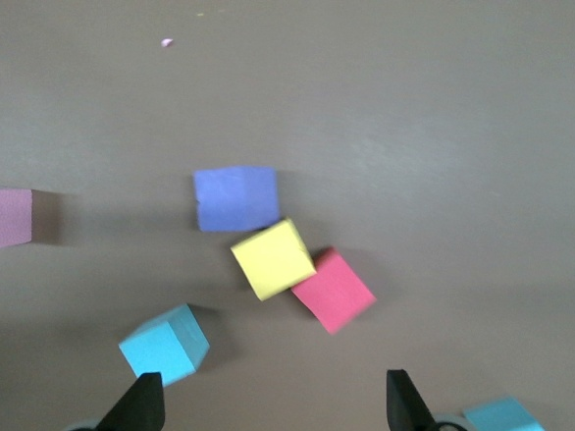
**Question:** Which way should the camera pan to push the blue cube seen at (499, 421) out of the frame as quickly as possible: right or left?
**Answer:** Left.

**Question:** Tallying items from right to left across the image, does the blue cube seen at (499, 421) get tallied before the pink cube seen at (7, 205)?
**Answer:** Yes.

**Question:** Would shifting the yellow cube seen at (273, 257) a little to the right in the picture bring it closer to the blue block seen at (168, 346) there?
**Answer:** No.

**Question:** To slide the pink block seen at (334, 294) until it touches the blue block seen at (168, 346), which way, left or right, must the pink block seen at (334, 294) be pushed as seen in the image?
**Answer:** Left.

**Question:** In a horizontally flipped copy of this photo, is the yellow cube seen at (273, 257) to the right or left of the pink cube seen at (7, 205)?
**Answer:** Left.

